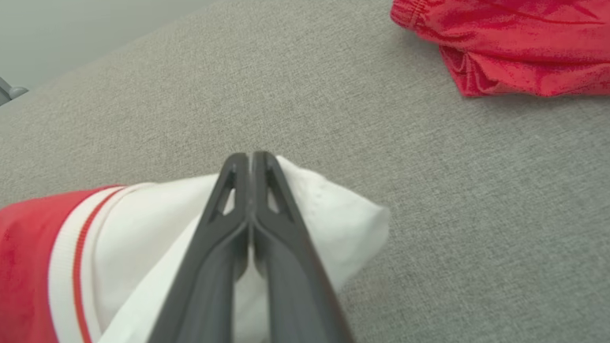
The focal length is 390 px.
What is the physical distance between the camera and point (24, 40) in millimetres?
598

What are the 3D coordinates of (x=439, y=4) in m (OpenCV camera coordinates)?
(0.069, -0.087, 0.208)

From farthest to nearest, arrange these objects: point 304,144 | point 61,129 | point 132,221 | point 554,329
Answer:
point 61,129 > point 304,144 > point 554,329 > point 132,221

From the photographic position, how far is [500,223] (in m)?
0.183

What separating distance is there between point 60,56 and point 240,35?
20.66 inches

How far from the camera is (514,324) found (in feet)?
0.536

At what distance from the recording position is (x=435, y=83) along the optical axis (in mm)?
230

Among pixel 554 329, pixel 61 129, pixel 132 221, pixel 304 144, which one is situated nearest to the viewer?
pixel 132 221

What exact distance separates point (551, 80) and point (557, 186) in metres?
0.051

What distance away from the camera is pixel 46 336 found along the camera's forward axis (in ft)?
0.360

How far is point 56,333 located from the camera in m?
0.107

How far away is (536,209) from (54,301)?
18.7 cm

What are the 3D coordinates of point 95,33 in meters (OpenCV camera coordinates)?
(-0.373, -0.246, 0.625)

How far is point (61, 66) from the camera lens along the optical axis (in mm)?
652

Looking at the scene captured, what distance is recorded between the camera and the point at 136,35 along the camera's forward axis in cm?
64.6

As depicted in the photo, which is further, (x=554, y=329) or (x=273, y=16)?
(x=273, y=16)

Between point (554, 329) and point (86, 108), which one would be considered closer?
point (554, 329)

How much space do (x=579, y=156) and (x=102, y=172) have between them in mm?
266

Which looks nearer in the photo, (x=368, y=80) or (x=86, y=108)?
(x=368, y=80)

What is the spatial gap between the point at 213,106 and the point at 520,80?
0.176 meters

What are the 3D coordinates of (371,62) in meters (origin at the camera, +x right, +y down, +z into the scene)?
(0.041, -0.069, 0.250)

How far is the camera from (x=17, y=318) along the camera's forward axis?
0.115m

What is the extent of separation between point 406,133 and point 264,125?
0.081 meters
